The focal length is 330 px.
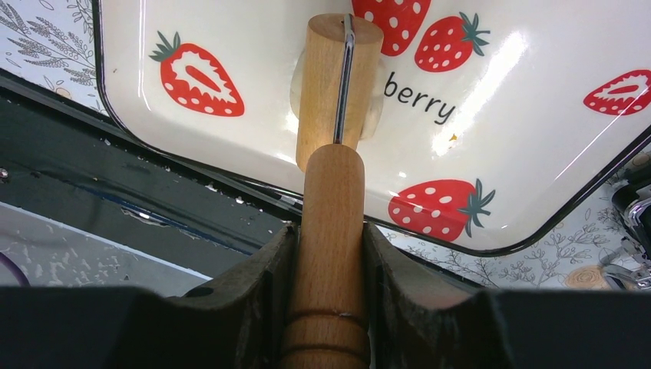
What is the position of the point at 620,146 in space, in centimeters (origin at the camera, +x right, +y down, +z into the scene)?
(20.4, -2.9, 22.9)

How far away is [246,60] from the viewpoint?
215 mm

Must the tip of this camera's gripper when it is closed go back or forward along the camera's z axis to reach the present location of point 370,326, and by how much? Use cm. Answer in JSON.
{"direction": "back", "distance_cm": 3.6}

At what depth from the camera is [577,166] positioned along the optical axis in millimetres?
247

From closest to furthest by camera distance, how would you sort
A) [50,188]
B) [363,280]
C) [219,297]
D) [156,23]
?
[219,297]
[363,280]
[156,23]
[50,188]

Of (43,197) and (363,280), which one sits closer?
(363,280)

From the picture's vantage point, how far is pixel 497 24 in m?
0.20

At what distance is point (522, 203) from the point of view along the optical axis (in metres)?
0.28

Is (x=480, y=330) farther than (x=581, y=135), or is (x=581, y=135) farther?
(x=581, y=135)

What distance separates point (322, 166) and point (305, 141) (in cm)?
5.8

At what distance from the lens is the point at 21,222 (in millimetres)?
325

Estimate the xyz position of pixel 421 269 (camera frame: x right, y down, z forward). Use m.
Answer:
(0.026, 0.022, 0.092)

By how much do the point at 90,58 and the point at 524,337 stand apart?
11.03 inches

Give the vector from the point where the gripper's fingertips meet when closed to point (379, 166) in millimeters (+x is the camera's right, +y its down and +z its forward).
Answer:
(41, -35, 112)

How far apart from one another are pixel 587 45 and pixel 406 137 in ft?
0.39

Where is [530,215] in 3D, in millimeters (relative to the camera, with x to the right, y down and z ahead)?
(172, 23, 280)

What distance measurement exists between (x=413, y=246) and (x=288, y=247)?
0.725 feet

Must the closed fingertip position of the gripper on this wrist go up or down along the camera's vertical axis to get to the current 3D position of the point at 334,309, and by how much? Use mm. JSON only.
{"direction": "down", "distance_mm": 21}

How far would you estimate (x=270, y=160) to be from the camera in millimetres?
261

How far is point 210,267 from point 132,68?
20.9cm

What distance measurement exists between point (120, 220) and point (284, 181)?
17.2 centimetres

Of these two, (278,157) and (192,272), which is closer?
(278,157)

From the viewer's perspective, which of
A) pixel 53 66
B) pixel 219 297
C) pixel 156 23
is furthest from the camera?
pixel 53 66

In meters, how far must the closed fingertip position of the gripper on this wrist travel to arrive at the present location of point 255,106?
0.12

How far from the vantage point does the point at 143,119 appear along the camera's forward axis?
0.24 meters

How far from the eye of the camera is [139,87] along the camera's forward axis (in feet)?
0.75

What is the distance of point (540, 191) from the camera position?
26.8 cm
